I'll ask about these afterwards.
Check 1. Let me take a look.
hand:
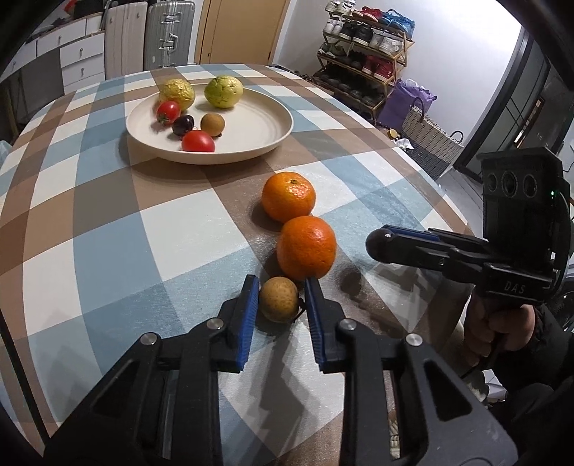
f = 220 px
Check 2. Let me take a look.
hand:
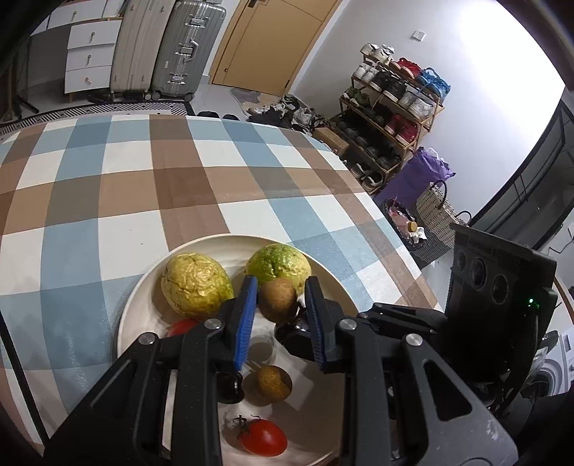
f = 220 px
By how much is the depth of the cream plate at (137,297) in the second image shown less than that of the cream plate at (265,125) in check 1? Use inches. 6.0
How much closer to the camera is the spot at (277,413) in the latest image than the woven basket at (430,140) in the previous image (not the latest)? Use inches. 28.7
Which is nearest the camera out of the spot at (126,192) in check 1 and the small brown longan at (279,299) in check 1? small brown longan at (279,299) in check 1
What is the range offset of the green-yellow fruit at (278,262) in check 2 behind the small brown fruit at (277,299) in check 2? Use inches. 1.7
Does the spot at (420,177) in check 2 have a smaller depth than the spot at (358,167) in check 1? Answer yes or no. No
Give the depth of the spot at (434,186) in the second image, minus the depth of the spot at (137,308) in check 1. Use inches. 31.8
